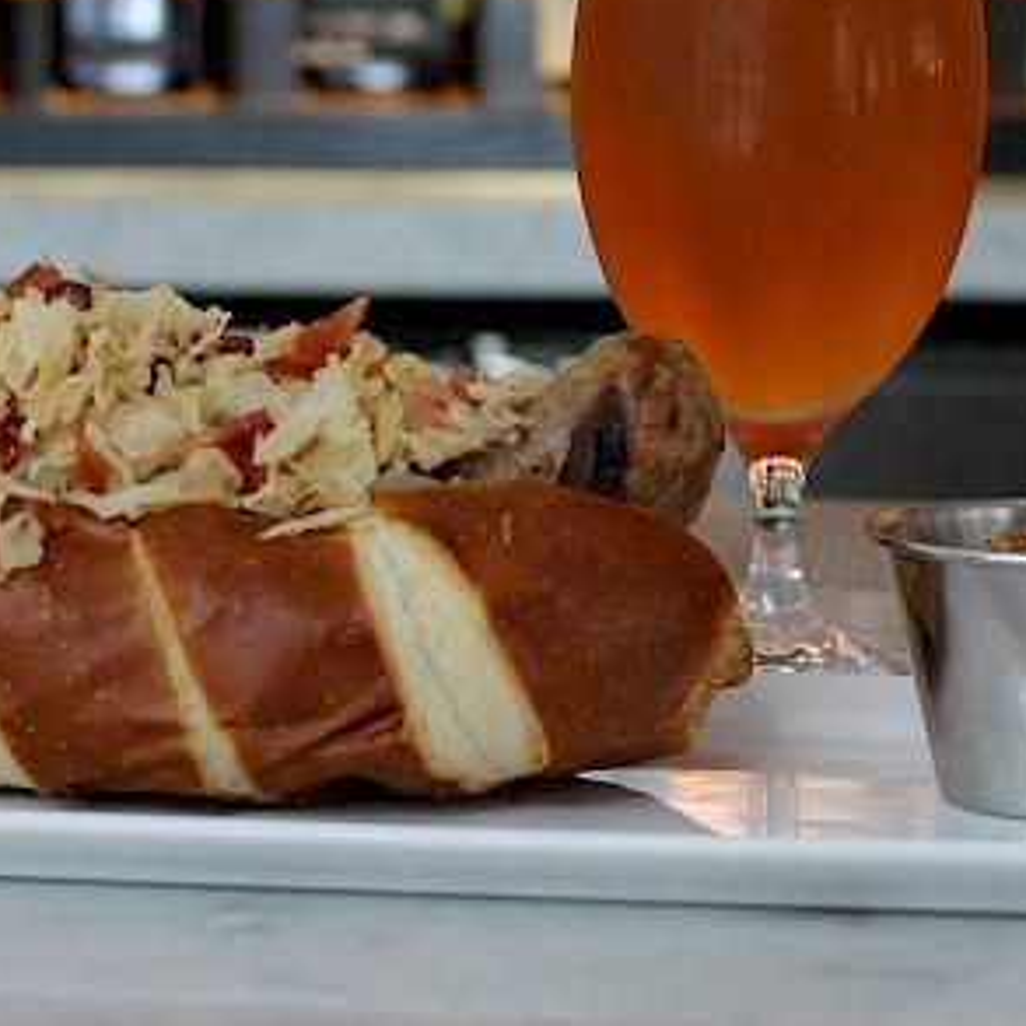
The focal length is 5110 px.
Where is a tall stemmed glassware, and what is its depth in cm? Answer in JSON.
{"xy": [782, 43], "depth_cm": 98.4}
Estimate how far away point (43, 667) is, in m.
0.810
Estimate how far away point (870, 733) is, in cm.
87.2
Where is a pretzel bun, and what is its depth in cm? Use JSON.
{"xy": [236, 642], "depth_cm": 80.8}
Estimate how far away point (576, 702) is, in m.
0.815
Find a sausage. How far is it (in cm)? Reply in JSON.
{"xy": [621, 428], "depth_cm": 84.8}
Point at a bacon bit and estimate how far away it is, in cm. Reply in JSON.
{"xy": [26, 288], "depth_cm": 87.8}
